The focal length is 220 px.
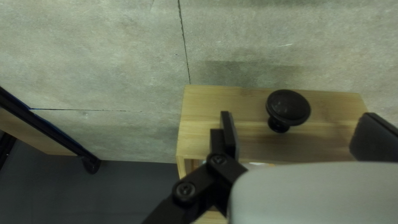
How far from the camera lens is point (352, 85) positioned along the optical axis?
0.295 meters

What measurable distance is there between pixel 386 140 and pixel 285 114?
0.057 metres

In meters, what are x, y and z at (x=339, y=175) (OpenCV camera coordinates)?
(0.048, 0.022, 0.076)

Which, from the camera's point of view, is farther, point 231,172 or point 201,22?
point 201,22

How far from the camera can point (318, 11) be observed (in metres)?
0.205

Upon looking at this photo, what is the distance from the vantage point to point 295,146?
0.569ft

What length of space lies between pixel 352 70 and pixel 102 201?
681mm

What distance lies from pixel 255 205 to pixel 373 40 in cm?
25.1

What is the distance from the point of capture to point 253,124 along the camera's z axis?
183mm

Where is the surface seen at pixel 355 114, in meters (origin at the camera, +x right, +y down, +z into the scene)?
(0.134, 0.002, 0.190)

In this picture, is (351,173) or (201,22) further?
(201,22)

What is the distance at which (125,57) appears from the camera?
0.276 metres

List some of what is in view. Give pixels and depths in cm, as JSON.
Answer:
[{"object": "black round knob", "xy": [288, 108], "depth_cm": 16.1}]

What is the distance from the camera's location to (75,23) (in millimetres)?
236

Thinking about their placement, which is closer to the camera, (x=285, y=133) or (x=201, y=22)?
(x=285, y=133)

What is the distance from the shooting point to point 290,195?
2.76 inches

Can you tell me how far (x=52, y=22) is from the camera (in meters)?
0.237

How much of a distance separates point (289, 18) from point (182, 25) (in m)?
0.104
